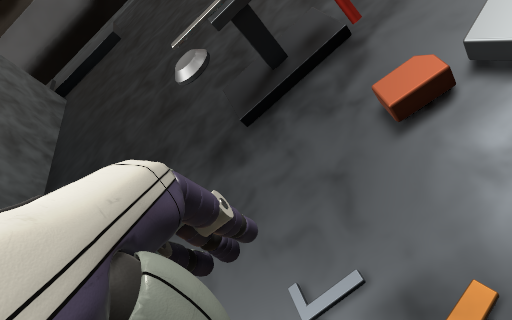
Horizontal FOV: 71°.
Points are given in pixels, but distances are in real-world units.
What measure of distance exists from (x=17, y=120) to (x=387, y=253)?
102.8 cm

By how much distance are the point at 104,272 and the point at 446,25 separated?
407 millimetres

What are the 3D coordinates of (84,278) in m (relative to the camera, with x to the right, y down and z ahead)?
(-0.031, 0.021, 0.065)

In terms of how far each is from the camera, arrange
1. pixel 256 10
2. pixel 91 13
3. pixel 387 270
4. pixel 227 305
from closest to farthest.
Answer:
pixel 387 270 → pixel 227 305 → pixel 256 10 → pixel 91 13

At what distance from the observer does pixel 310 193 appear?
1.176ft

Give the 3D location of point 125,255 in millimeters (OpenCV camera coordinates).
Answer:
(-30, 22, 83)

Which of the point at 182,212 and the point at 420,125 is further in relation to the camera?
the point at 420,125

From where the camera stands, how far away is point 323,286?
29.6 cm

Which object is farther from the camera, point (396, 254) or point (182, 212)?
point (396, 254)

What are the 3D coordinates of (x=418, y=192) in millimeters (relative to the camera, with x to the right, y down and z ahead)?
(131, 26, 290)

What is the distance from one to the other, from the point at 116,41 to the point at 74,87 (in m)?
0.23

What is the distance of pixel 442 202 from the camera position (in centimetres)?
27.4

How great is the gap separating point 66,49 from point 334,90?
3166 mm

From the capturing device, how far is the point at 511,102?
0.931ft

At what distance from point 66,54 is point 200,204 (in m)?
3.38

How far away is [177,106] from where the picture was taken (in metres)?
0.67

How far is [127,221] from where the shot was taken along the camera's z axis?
0.290 feet

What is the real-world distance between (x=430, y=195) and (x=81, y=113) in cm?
102.0

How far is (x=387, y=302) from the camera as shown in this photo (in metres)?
0.26

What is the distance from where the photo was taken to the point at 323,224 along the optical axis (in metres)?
0.33

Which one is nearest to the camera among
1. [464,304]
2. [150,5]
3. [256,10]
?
[464,304]

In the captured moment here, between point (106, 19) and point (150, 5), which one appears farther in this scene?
point (106, 19)

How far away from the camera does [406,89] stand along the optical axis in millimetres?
321
